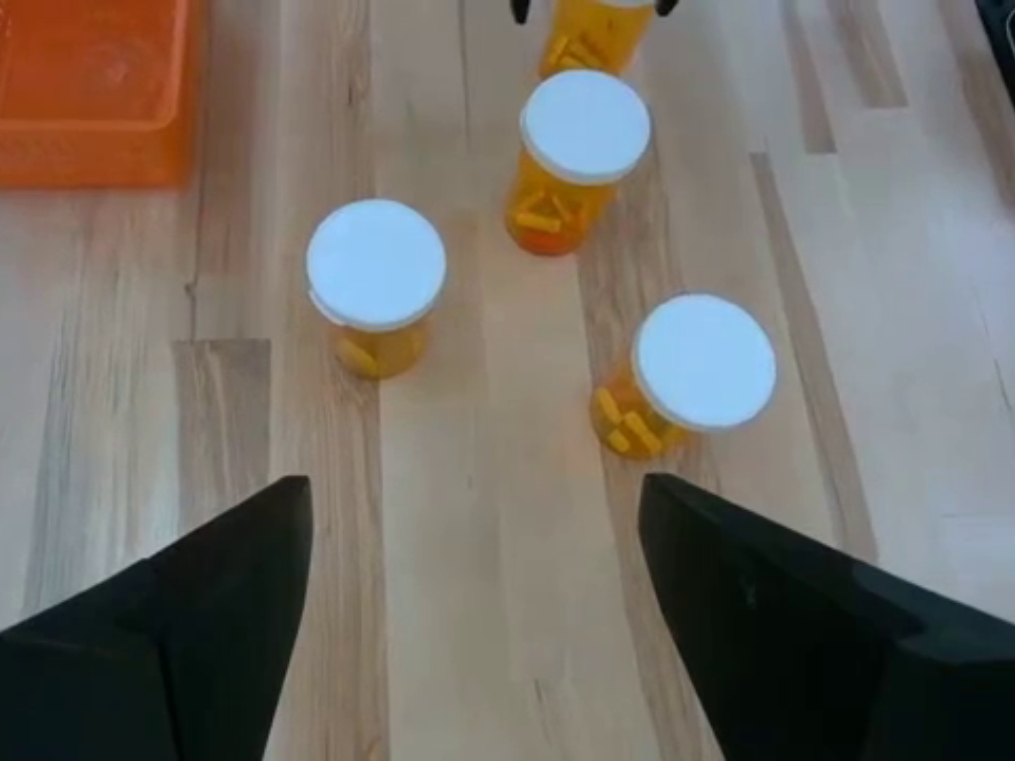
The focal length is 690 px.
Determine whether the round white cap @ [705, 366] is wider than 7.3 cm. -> No.
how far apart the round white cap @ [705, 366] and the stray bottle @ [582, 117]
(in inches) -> 3.9 in.
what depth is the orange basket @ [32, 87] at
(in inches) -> 12.2 in.
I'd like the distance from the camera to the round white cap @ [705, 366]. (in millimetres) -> 215 mm.
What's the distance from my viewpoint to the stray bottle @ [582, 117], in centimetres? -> 24.3 cm.
